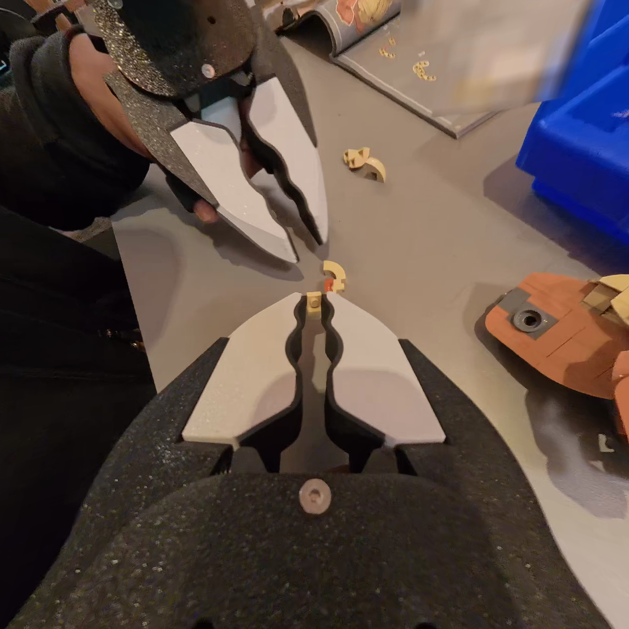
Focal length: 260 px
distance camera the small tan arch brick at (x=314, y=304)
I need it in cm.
14.4cm.
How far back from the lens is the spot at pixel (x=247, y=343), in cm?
9.3cm from the camera.
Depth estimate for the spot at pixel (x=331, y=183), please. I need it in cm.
About 22.8cm from the camera.
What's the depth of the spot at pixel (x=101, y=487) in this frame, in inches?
That's 2.1in.
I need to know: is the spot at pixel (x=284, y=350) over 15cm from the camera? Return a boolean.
False
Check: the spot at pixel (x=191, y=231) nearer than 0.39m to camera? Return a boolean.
True
